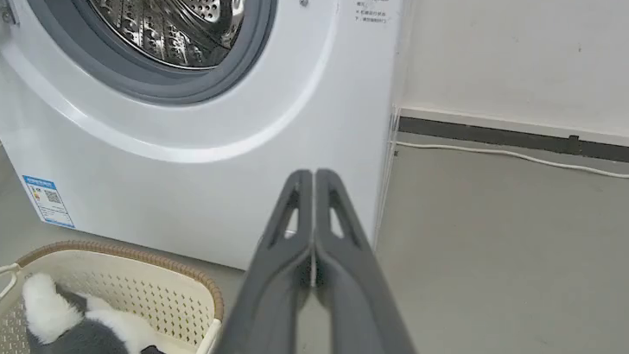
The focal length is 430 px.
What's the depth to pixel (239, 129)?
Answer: roughly 53.4 cm
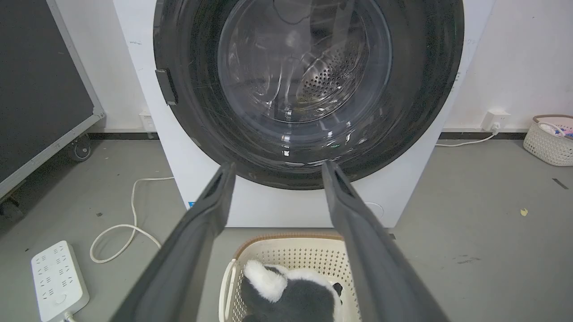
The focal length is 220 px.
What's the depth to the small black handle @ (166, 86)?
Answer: roughly 36.2 cm
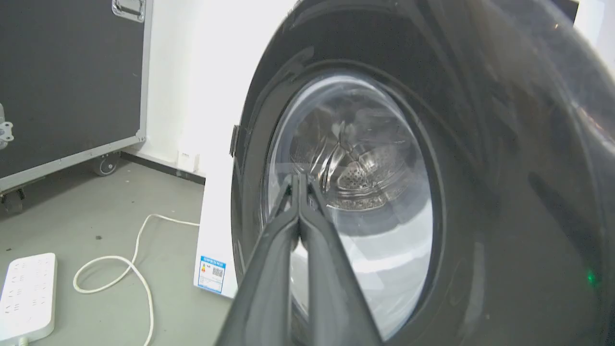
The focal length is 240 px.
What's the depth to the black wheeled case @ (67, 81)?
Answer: roughly 71.2 cm
